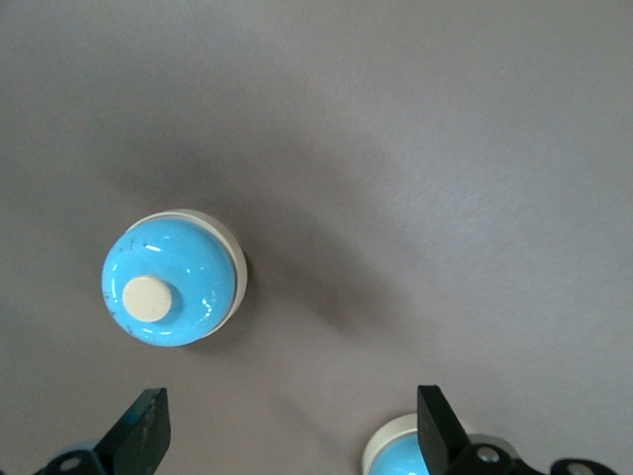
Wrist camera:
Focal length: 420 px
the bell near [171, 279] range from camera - 17.3 centimetres.
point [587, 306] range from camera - 20.1 centimetres.
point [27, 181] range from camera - 21.1 centimetres.
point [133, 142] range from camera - 20.4 centimetres.
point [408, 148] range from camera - 19.6 centimetres.
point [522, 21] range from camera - 18.4 centimetres.
